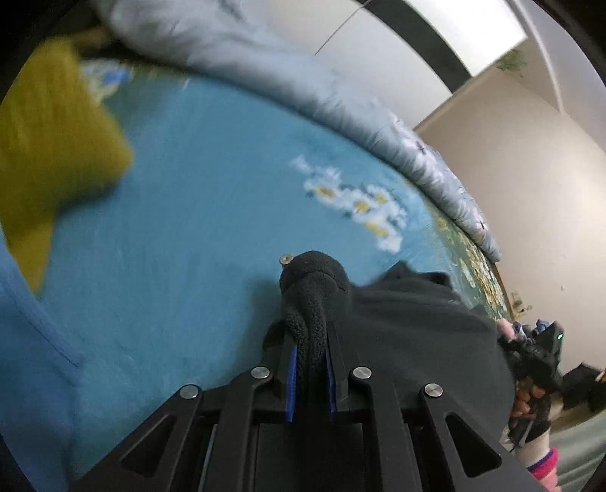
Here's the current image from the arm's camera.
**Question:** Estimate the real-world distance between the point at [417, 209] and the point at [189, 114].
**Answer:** Approximately 45.3 centimetres.

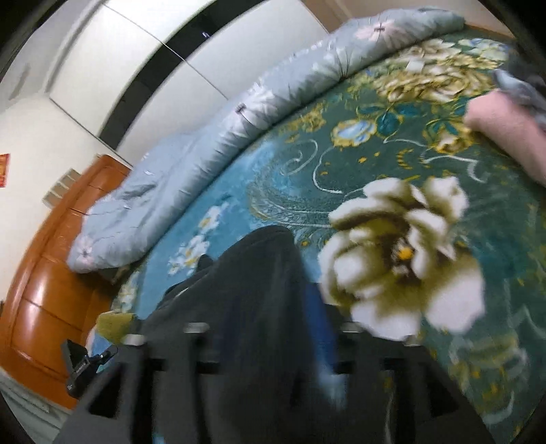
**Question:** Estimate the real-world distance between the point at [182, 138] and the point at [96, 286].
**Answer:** Approximately 108.0 centimetres.

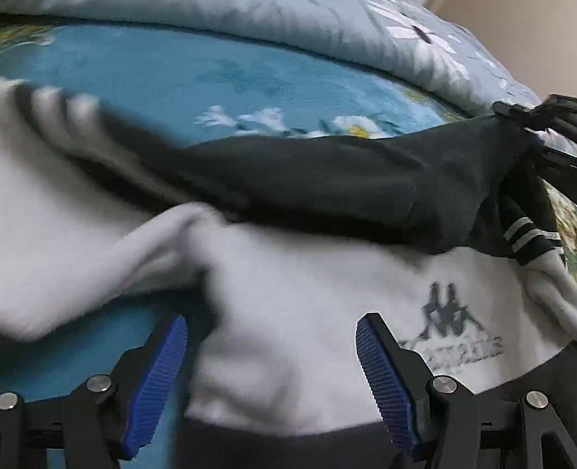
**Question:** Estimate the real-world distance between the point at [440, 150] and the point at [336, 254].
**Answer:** Approximately 11.7 centimetres.

